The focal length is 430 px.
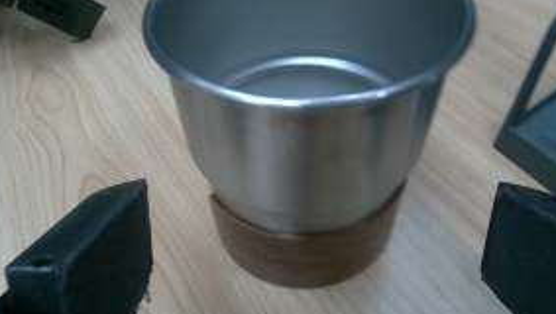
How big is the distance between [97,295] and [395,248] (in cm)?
11.1

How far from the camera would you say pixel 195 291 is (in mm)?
144

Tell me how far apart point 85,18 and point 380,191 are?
0.686 feet

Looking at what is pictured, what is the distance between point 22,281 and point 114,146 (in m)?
0.14

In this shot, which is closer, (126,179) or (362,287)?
(362,287)

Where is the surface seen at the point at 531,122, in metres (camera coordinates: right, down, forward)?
(0.101, -0.013, 0.171)

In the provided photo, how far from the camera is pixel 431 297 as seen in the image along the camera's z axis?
139mm

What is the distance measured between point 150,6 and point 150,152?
0.10 meters

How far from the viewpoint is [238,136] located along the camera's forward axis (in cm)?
9.1

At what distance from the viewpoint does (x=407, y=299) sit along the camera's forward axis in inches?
5.46

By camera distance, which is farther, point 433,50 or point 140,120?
point 140,120

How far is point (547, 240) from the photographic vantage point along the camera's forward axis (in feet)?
0.24

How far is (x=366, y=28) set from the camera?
0.14 metres

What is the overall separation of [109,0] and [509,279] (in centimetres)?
29.4

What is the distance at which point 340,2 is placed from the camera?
13.7cm

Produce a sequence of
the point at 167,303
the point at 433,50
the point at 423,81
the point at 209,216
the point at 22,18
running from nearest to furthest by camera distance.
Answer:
the point at 423,81 → the point at 433,50 → the point at 167,303 → the point at 209,216 → the point at 22,18

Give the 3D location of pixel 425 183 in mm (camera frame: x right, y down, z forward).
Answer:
(59, 11, 172)

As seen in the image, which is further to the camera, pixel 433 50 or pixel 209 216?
pixel 209 216

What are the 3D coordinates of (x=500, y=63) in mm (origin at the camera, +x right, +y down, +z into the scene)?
(115, -48, 226)

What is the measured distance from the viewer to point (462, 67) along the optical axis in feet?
0.74

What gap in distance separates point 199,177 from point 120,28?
0.457ft

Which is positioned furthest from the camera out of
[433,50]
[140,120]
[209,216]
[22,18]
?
[22,18]

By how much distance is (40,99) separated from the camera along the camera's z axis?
22.1 cm
